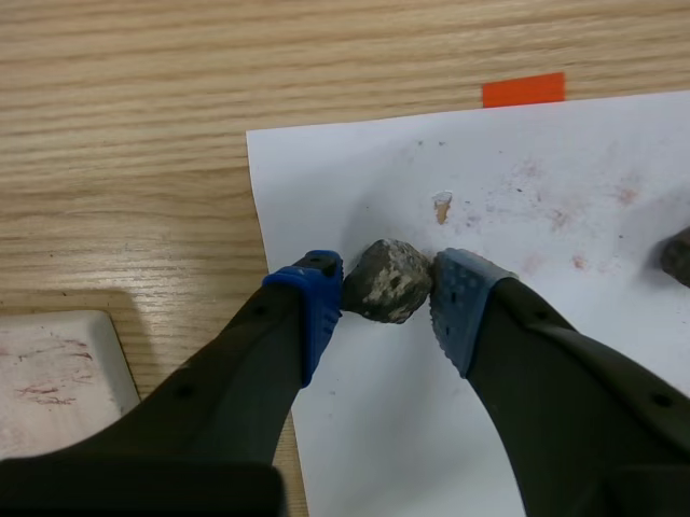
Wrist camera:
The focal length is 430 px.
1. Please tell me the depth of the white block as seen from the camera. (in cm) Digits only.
12.9
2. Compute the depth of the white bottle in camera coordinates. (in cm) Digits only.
Not in this picture.
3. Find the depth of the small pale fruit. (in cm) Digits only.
Small pale fruit not found.
